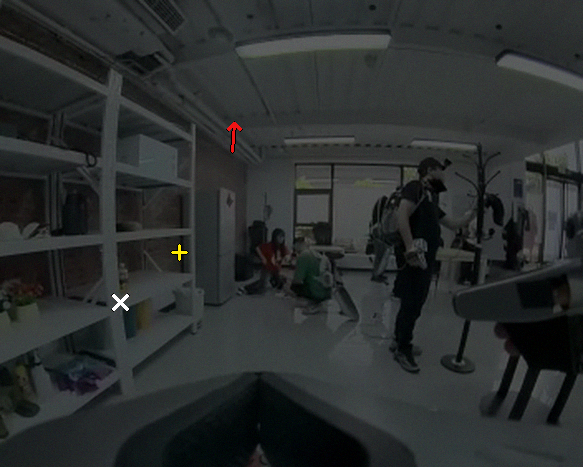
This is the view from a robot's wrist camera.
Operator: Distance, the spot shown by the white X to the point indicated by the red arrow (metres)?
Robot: Approximately 3.54 meters.
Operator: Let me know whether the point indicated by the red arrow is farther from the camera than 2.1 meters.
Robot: Yep.
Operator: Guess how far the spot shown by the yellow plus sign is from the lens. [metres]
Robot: Approximately 2.93 meters.
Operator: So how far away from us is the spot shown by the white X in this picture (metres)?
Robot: Approximately 1.19 meters.
